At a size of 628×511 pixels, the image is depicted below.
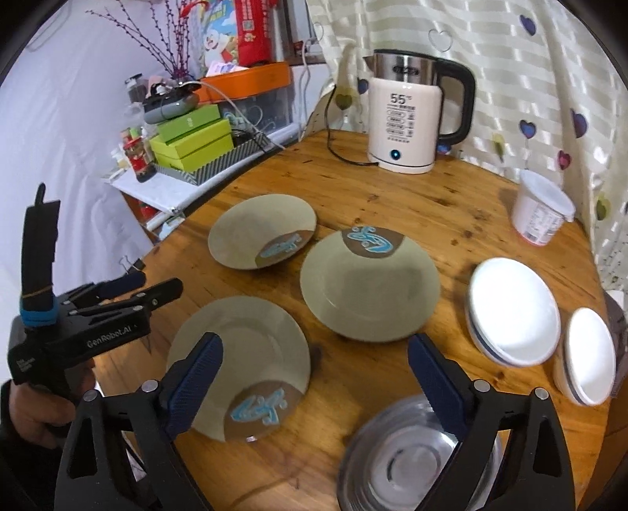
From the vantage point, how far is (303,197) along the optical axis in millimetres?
382

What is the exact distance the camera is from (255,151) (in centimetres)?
54.8

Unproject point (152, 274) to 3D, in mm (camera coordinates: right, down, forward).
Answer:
(-247, 11, 310)

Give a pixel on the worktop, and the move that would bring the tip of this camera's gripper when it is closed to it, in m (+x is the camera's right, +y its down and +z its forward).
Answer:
(393, 197), offset (0.128, -0.149, 0.236)

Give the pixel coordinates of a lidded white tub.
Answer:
(542, 208)

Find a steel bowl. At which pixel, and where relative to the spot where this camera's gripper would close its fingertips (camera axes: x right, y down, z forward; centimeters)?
(408,464), offset (7.8, 12.8, 1.0)

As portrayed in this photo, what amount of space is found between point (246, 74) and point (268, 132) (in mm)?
204

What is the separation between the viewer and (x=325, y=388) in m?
0.197

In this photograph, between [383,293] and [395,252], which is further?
[395,252]

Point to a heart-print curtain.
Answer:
(530, 79)

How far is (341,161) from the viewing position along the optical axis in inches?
18.03

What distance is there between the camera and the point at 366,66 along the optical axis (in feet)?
1.340

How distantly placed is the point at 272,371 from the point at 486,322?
19.2 centimetres

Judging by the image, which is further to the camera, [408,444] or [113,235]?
[113,235]

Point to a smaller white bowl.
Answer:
(589, 354)

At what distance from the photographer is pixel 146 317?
0.424ft

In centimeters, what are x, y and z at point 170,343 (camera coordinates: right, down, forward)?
(-16.6, 8.9, 23.5)

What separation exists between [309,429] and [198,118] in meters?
0.604

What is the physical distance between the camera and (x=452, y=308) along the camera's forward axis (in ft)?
0.758

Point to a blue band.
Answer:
(484,345)

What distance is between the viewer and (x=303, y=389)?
185mm

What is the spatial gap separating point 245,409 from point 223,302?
0.385 ft

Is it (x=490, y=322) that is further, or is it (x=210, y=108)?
(x=210, y=108)
